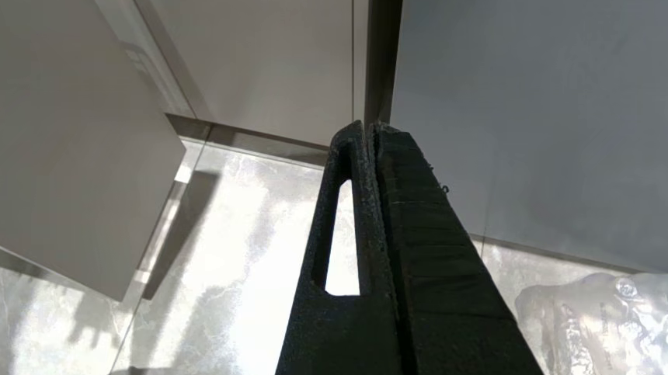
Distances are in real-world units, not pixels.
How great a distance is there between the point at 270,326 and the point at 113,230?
30.9 centimetres

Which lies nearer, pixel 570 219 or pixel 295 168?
pixel 570 219

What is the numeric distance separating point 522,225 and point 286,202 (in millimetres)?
425

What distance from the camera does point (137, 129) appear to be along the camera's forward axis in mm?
778

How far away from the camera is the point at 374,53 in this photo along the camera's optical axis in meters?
0.658

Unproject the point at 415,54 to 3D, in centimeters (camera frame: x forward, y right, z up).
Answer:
(50.0, 8.3, 13.5)

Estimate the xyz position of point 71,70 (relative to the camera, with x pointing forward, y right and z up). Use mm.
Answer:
(601, -320, 143)

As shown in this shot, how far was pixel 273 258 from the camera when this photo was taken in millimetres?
930

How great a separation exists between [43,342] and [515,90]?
2.900 ft

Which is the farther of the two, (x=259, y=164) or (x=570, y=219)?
(x=259, y=164)

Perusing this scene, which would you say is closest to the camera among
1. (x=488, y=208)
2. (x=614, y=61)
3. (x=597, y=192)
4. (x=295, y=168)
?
(x=614, y=61)

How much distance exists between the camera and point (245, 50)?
71.5 cm

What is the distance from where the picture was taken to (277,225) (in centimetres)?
95.1

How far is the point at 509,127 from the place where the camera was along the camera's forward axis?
564mm

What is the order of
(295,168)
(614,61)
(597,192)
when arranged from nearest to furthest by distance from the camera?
(614,61)
(597,192)
(295,168)

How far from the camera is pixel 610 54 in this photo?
422mm

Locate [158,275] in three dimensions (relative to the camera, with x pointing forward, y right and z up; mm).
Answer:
(931, -323, -161)

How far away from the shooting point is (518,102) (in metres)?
0.518

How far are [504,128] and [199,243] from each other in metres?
0.609

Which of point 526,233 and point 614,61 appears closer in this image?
point 614,61

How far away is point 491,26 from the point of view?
43.4 centimetres

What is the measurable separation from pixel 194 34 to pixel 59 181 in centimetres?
27.1

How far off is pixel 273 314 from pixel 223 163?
1.024ft
